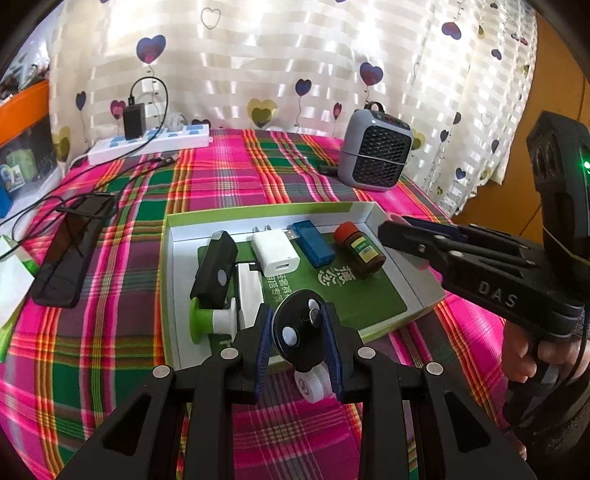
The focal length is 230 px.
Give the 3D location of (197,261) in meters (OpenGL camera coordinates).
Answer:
(-0.089, -0.010, -0.196)

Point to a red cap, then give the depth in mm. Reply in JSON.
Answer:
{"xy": [346, 231], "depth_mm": 227}

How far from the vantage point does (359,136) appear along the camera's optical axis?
286 mm

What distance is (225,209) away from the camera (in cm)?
20.2

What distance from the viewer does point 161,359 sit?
131 mm

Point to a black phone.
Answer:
(70, 254)

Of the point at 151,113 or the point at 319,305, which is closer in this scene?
the point at 319,305

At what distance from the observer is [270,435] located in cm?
11.4

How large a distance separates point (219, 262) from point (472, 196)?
105.9 cm

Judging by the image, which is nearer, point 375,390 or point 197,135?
point 375,390

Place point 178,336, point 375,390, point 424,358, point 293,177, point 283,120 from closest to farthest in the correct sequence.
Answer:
1. point 375,390
2. point 178,336
3. point 424,358
4. point 293,177
5. point 283,120

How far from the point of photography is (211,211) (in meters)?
0.198

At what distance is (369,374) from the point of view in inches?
2.70

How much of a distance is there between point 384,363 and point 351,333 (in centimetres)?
2.3

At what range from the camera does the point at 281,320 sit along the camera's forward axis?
107 mm

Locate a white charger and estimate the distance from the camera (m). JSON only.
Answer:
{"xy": [274, 256], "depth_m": 0.193}

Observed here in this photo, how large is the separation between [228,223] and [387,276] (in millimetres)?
174

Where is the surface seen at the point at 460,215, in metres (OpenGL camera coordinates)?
(0.771, 0.166, -0.840)

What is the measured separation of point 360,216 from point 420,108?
0.528 meters

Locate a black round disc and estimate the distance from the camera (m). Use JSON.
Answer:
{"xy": [298, 332], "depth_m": 0.110}

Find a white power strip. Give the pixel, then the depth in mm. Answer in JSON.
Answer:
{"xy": [151, 144], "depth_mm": 316}

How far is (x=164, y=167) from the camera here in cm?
29.6

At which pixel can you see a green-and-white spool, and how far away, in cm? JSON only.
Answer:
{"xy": [210, 321], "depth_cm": 13.8}
